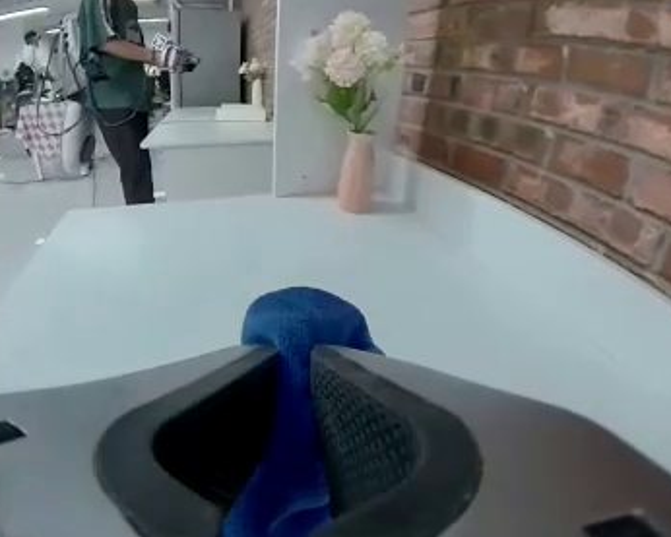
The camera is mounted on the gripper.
The estimated depth of point x=530, y=35 from the camera is 0.302m.
Point x=225, y=105 appears at a camera distance of 1.341m.
The estimated depth of point x=260, y=39 from the camera is 1.495m.
The distance between the lens and point x=210, y=51 is 1.778m.
The segment joining point x=530, y=35 and point x=260, y=39 has a length of 1.817m.
Point x=348, y=386 sits 0.094m from the camera.
The z-distance from the camera to point x=70, y=233 is 0.317m.
The segment joining point x=70, y=233 and point x=225, y=105 has a length of 1.332m.
